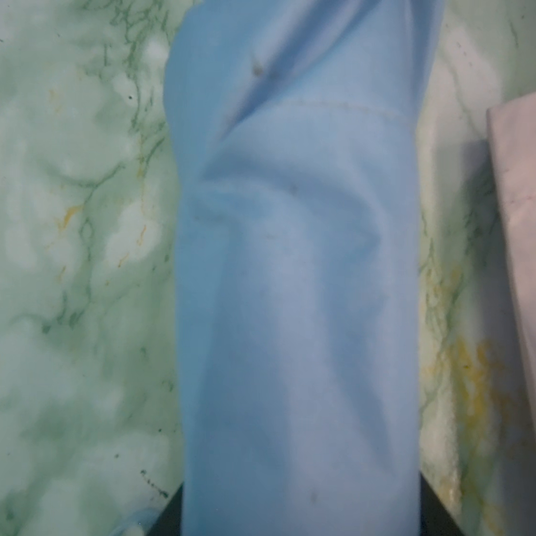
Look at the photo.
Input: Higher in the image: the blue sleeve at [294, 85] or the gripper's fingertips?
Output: the blue sleeve at [294, 85]
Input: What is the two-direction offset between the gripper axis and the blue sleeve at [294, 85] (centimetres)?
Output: 0.1 cm to the left and 9.0 cm up
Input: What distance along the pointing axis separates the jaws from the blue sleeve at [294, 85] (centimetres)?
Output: 1.0 cm
